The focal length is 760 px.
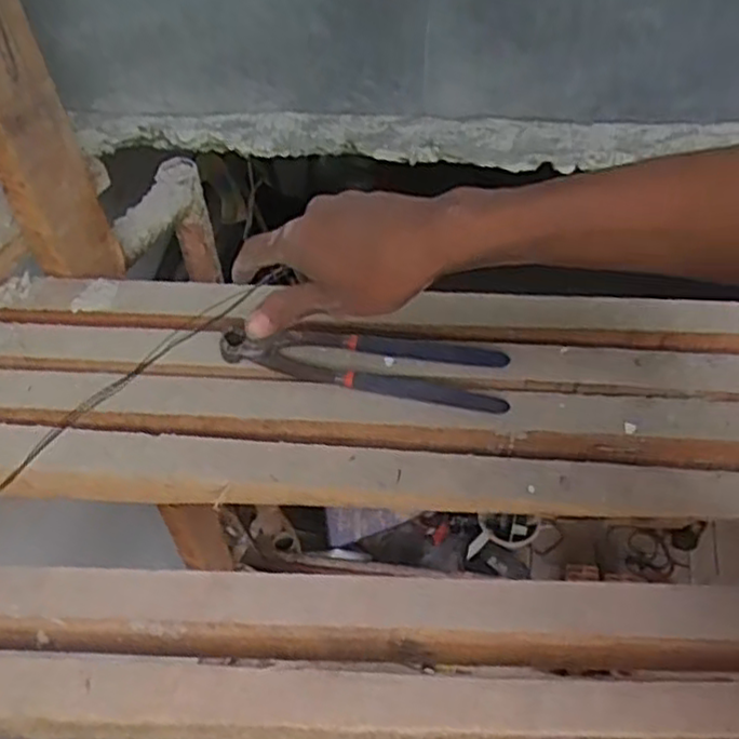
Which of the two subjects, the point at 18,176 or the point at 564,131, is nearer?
the point at 18,176

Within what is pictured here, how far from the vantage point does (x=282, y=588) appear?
471mm

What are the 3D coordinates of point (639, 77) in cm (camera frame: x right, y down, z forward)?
(26.0, -28.2, 73.0)

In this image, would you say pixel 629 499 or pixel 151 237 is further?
pixel 151 237

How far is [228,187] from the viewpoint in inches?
98.61

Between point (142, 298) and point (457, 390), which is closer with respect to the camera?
point (457, 390)

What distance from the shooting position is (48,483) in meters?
0.58

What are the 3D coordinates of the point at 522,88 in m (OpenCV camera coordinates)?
(0.154, -0.283, 0.761)

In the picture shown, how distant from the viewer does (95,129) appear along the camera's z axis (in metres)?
0.85

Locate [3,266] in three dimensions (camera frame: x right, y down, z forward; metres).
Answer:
(-0.321, -0.091, 0.668)

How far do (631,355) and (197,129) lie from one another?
52.3cm

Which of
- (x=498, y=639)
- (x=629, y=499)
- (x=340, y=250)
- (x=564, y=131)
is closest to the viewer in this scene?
(x=340, y=250)

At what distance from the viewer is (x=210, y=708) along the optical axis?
0.42 meters

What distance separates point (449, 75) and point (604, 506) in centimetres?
45.3

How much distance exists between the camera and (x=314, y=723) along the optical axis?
16.45 inches

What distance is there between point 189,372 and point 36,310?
0.493 ft

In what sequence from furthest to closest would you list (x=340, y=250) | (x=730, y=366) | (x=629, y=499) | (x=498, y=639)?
(x=730, y=366) > (x=629, y=499) > (x=498, y=639) > (x=340, y=250)

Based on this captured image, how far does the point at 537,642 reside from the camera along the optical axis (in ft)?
1.53

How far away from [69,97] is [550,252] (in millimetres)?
649

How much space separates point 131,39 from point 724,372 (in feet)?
2.07

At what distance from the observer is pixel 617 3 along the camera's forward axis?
28.07 inches

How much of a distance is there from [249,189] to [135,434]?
91.47 inches

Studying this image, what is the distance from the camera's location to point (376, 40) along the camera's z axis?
72.9cm
